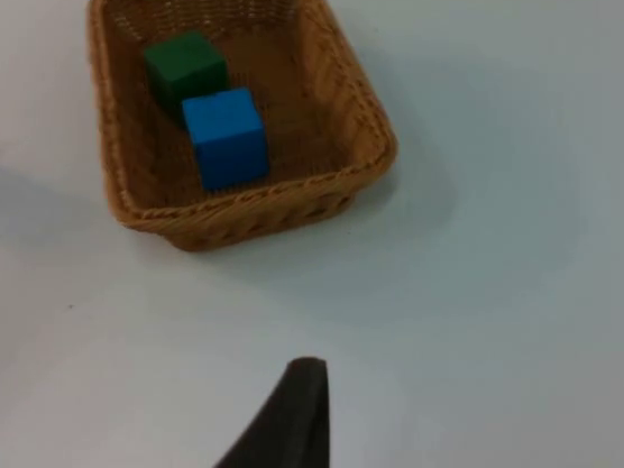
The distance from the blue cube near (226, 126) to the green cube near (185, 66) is 3 in.
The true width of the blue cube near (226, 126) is 2 in.
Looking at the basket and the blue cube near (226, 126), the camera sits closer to the blue cube.
